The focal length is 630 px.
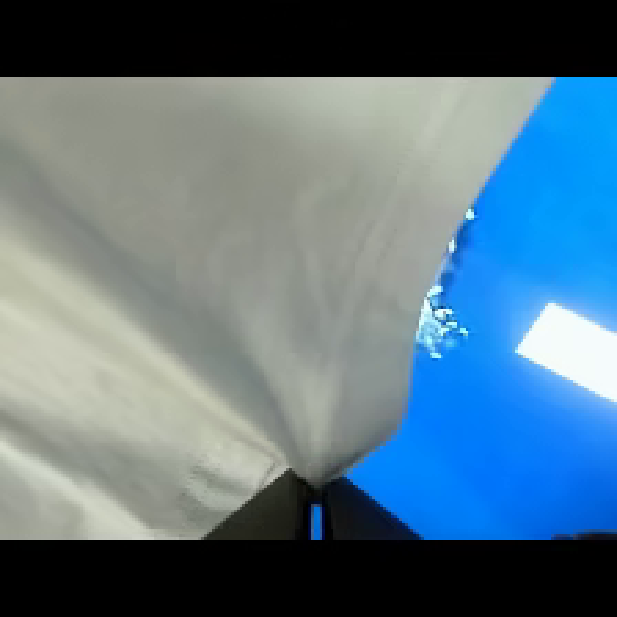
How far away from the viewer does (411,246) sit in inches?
8.08

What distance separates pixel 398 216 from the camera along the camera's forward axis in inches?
8.03

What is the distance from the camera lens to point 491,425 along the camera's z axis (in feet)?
0.747

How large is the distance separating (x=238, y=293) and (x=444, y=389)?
81mm

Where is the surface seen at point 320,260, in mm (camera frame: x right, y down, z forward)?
(17, -29, 214)

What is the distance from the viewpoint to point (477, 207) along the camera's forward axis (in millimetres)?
198

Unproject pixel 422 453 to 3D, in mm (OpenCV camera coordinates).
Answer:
(57, 40, 235)

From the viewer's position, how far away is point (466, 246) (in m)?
0.203

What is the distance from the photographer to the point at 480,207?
19.8 cm

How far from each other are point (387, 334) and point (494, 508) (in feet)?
0.276

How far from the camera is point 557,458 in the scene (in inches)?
9.09

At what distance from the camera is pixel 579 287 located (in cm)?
20.5

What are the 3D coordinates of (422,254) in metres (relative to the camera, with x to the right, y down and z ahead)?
(0.050, -0.029, 0.205)

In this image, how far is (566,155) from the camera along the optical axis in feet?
0.621

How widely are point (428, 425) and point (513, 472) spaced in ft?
0.123

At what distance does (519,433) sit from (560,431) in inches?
0.56

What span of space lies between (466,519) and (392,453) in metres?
0.041

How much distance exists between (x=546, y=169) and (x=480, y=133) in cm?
2.3
